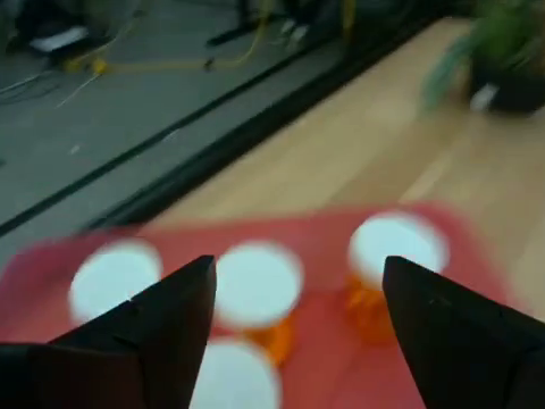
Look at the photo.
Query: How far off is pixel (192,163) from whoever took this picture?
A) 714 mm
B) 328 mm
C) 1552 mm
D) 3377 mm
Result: B
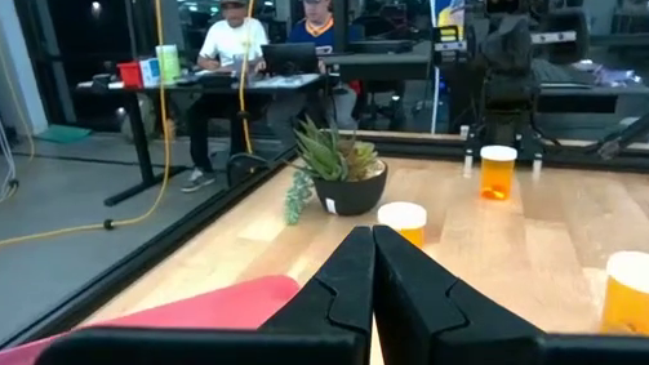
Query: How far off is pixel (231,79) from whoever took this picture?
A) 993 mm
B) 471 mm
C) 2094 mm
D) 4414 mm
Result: C
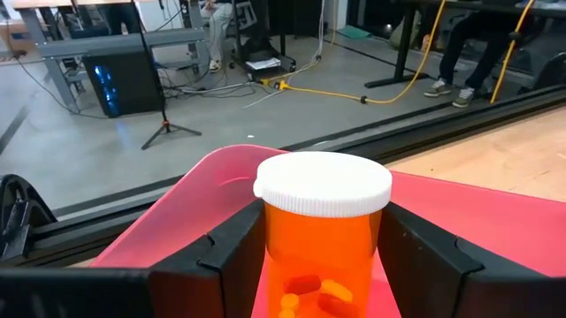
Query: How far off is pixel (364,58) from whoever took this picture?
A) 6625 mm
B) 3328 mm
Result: B
